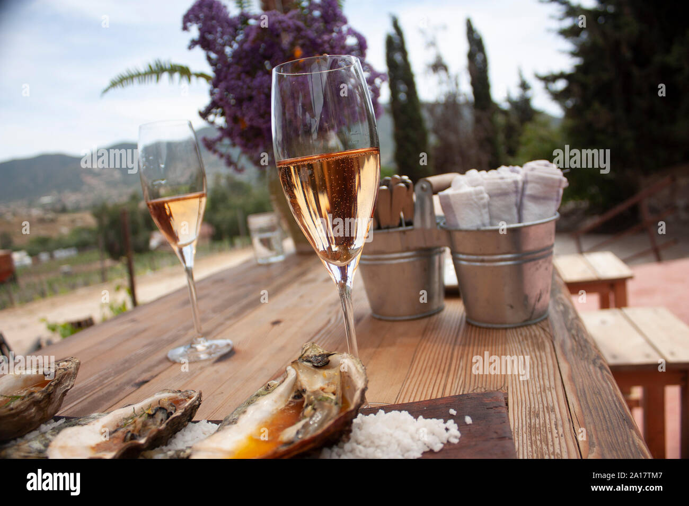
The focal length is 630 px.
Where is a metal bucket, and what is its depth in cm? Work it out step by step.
Location: (505, 271)
Endpoints: (484, 326), (523, 223)
Size in the image = sqrt((523 - 484)^2 + (326 - 223)^2) = 110 px
Actual size ≈ 10.6 cm
Depth = focal length * actual size / size in the image = 630 * 10.6 / 110 = 60.7 cm
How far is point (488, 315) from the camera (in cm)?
60.5
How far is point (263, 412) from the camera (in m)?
0.36
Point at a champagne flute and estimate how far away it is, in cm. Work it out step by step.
Location: (327, 160)
Endpoints: (315, 57), (356, 357)
Size in the image = sqrt((356 - 315)^2 + (357 - 57)^2) = 303 px
Actual size ≈ 20.4 cm
Depth = focal length * actual size / size in the image = 630 * 20.4 / 303 = 42.4 cm
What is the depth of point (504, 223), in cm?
60.4
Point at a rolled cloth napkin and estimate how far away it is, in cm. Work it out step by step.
Location: (541, 190)
Endpoints: (534, 220), (548, 161)
Size in the image = sqrt((548 - 534)^2 + (220 - 161)^2) = 61 px
Actual size ≈ 5.9 cm
Depth = focal length * actual size / size in the image = 630 * 5.9 / 61 = 60.9 cm
